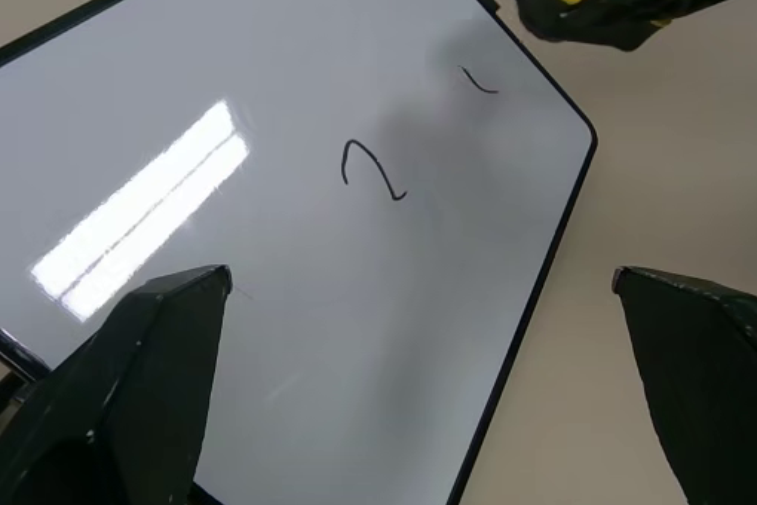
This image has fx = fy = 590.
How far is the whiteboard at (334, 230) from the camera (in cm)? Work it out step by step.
True size ≈ 17.4 cm
Opposite edges: (73, 16), (503, 368)
Size in the image = √((503 - 73)² + (368 - 16)²) = 556 px
Depth = focal length · true size / size in the image = 590 · 17.4 / 556 = 18.5 cm
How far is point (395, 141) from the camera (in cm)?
21.5
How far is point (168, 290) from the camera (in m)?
0.080
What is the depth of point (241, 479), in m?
0.146
